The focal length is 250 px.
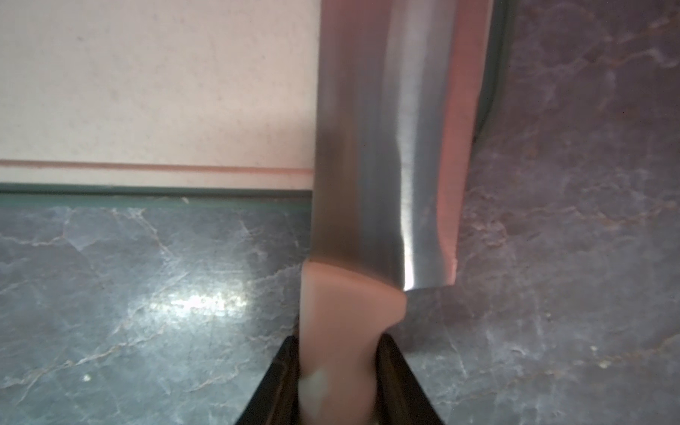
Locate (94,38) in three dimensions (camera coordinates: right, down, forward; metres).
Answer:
(-0.068, -0.045, 0.068)

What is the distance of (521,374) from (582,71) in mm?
114

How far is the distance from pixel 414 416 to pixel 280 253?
0.058 metres

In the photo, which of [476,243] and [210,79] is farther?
[476,243]

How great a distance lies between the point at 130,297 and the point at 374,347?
8.6 cm

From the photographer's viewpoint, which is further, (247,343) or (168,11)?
(247,343)

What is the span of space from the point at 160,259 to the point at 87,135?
0.041 meters

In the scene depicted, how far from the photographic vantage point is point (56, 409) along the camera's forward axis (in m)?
0.096

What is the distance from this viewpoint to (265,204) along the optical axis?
0.281 ft

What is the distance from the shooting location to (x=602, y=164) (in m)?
0.095

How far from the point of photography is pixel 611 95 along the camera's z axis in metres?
0.089

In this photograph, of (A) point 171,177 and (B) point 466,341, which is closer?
(A) point 171,177

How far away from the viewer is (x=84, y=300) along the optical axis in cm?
8.7

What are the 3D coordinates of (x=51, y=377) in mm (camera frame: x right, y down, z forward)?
(-107, 57, 93)

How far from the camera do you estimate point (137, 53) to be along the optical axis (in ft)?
0.227

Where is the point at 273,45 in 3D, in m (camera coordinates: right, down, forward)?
(-0.019, -0.045, 0.072)

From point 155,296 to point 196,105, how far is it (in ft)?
0.209

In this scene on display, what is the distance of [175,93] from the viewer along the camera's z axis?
0.073 m

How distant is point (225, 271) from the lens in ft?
0.294

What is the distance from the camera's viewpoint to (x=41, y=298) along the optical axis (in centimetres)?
8.6

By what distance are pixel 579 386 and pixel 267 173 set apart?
16.2 centimetres
